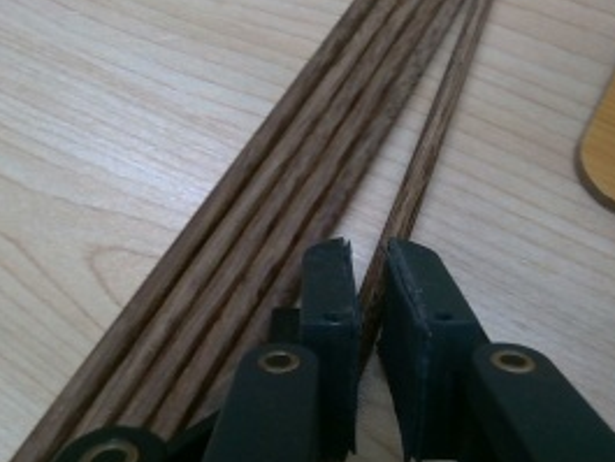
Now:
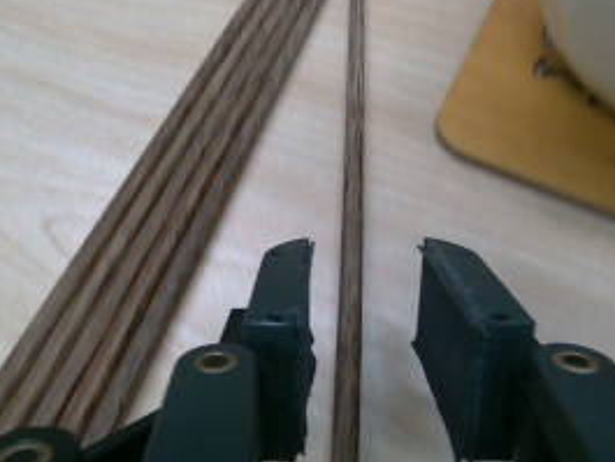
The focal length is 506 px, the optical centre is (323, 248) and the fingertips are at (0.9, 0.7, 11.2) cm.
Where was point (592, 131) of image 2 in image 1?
out of view
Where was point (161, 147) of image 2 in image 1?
[245, 172]
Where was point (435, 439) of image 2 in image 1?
out of view
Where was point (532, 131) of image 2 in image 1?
out of view
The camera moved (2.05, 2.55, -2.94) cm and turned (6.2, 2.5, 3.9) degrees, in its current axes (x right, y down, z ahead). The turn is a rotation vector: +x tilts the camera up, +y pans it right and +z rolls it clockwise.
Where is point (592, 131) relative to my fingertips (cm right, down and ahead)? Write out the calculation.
In image 1: out of view, so can't triangulate
Estimated depth ≈ 15.3 cm
Right of the camera = (x - centre x) * depth / focal length = (592 - 323) * 15.3 / 506 = 8.1 cm
Down from the camera = (y - centre y) * depth / focal length = (131 - 248) * 15.3 / 506 = -3.5 cm
From the fingertips = (right, down, depth) - fingertips = (8.1, -3.5, 15.3) - (0.9, 0.7, 11.2) = (7.2, -4.2, 4.1) cm
Between the fingers? no
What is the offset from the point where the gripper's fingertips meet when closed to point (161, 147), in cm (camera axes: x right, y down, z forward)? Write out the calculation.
In image 1: (245, 172)
Lens distortion: small
With the camera's turn undone = (245, 172) rotated by (-6.2, -2.5, -3.9) degrees = (220, 233)
Disparity in y = 233 - 147 = 86 px
Pixels from centre = 233 - 248 = -15 px
Depth = (focal length * move down - pixels from centre * move ahead) / disparity = (506 * 2.55 - (-15) * (-2.94)) / 86 = (1290.3 - 44.1) / 86 = 1246.2 / 86 = 14.5 cm
Right of the camera = (x - centre x) * depth / focal length = (161 - 323) * 14.5 / 506 = -4.6 cm
Down from the camera = (y - centre y) * depth / focal length = (147 - 248) * 14.5 / 506 = -2.9 cm
From the fingertips = (right, down, depth) - fingertips = (-4.6, -2.9, 14.5) - (0.9, 0.7, 11.2) = (-5.5, -3.6, 3.3) cm
Between the fingers? no
